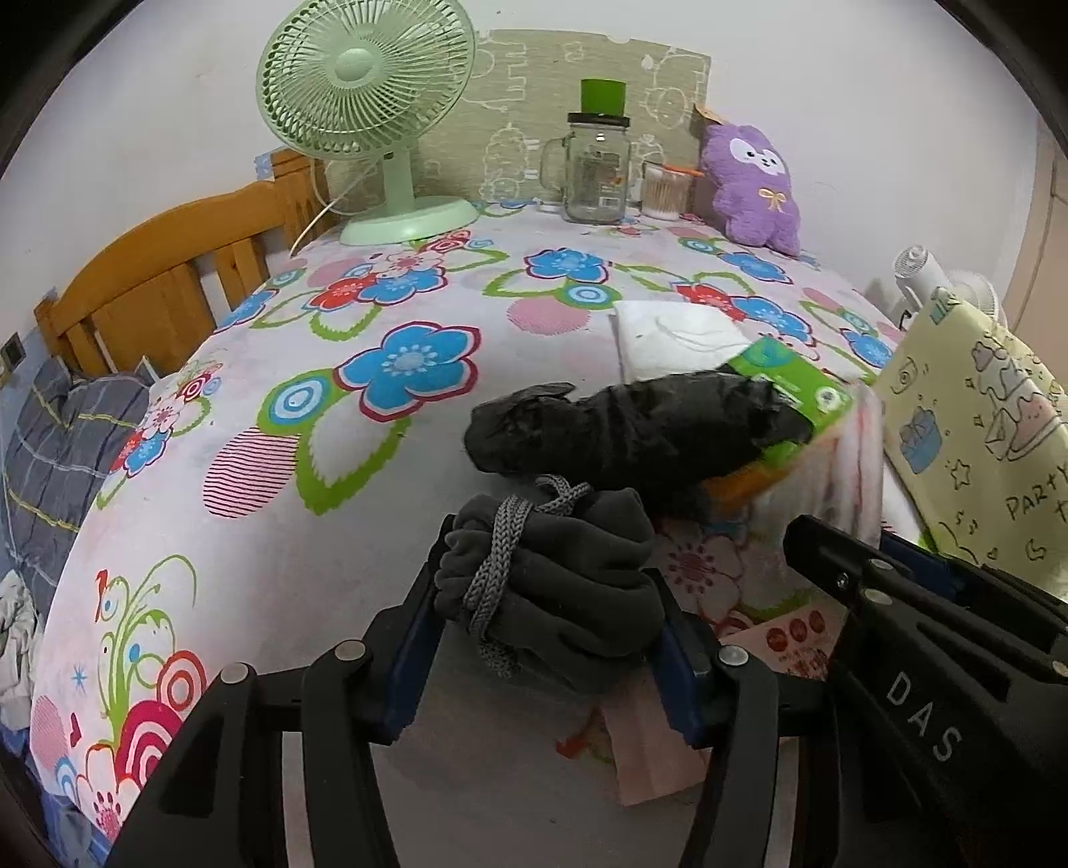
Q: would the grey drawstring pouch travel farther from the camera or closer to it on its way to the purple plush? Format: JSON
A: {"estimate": "farther"}
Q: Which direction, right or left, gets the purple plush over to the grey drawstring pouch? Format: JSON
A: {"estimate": "left"}
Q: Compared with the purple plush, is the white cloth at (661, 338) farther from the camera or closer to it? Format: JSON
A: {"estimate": "closer"}
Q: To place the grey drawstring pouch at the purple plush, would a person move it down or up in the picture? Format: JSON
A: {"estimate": "up"}
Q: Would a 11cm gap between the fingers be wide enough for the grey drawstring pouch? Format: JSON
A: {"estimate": true}
